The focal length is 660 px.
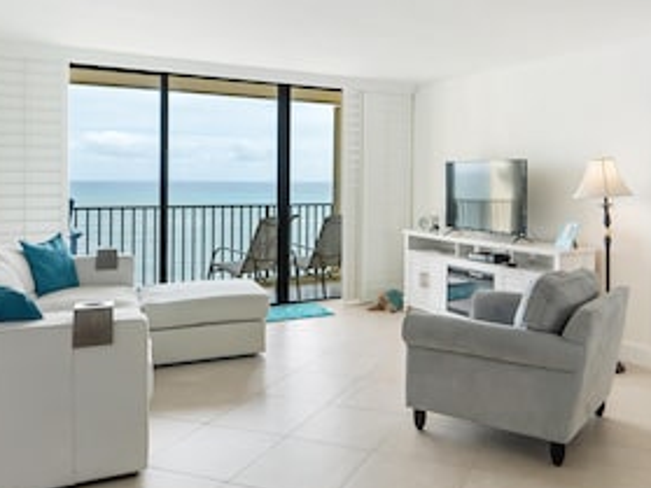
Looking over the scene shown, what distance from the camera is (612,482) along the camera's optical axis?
278 cm

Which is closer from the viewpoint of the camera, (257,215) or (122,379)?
(122,379)

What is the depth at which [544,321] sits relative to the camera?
2988mm

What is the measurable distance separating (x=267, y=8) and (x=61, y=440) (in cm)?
248

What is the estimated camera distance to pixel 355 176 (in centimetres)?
663

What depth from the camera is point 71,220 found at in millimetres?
6066

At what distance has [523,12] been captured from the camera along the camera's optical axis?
370 centimetres

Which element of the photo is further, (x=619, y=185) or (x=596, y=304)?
(x=619, y=185)

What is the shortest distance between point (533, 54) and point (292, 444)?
3423mm

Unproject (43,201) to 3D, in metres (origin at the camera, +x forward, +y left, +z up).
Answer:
(5.58, 2.19, 0.37)

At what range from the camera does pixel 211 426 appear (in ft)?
11.7

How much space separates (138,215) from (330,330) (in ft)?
6.98

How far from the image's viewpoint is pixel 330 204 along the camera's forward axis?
6.80 metres

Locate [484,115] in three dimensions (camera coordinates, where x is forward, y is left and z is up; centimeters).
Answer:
(583, -149, 119)

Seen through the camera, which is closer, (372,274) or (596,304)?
(596,304)

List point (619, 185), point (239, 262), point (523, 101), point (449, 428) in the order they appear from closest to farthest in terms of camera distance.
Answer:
point (449, 428) → point (619, 185) → point (523, 101) → point (239, 262)

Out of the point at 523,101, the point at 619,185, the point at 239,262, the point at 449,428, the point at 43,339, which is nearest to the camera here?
the point at 43,339

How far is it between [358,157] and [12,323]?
4.18 metres

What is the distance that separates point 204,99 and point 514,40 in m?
2.99

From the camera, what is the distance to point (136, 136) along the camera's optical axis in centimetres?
596

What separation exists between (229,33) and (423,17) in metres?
1.47

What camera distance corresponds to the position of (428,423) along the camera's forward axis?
349 centimetres

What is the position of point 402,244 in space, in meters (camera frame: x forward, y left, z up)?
(6.86, -0.84, 0.02)
